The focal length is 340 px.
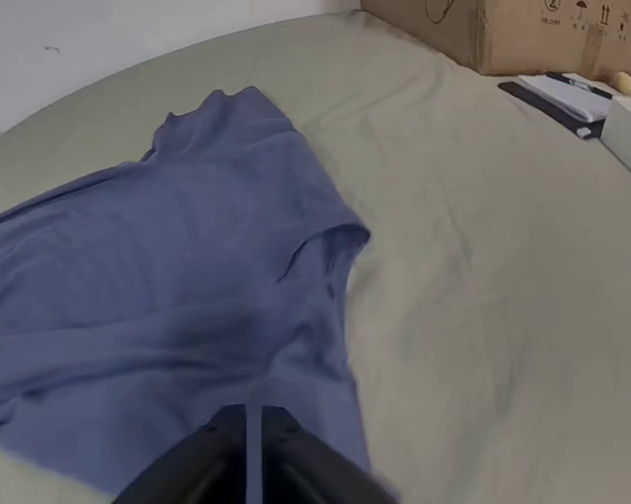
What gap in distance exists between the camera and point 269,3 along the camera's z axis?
80.4 centimetres

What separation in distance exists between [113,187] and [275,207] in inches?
8.13

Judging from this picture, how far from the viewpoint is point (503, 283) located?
230mm

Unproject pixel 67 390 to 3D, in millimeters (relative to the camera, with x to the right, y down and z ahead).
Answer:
(-178, 102, 189)

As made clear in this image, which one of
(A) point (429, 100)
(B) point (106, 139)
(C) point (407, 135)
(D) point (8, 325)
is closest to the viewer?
(D) point (8, 325)

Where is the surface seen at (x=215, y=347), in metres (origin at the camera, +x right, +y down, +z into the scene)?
(-0.065, 0.064, 0.212)

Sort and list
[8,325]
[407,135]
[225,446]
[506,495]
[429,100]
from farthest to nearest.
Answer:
1. [429,100]
2. [407,135]
3. [8,325]
4. [506,495]
5. [225,446]

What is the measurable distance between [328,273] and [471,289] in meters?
0.104

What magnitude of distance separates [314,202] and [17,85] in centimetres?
113.9

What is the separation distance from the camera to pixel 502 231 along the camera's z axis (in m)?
0.261

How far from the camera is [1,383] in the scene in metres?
0.174

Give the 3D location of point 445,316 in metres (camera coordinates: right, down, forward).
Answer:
(0.088, 0.042, 0.218)

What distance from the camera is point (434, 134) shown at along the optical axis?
35.5cm

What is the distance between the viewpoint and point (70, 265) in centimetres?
27.2

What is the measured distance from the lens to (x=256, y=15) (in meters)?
0.819

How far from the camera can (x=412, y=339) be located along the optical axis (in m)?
0.211

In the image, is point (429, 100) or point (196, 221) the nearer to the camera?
point (196, 221)

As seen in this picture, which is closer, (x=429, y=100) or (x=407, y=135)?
(x=407, y=135)

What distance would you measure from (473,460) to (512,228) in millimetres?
185

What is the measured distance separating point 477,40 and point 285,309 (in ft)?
1.720

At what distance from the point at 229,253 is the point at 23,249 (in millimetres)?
260

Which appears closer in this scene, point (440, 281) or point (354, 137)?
point (440, 281)

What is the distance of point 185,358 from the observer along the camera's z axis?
20.5 centimetres
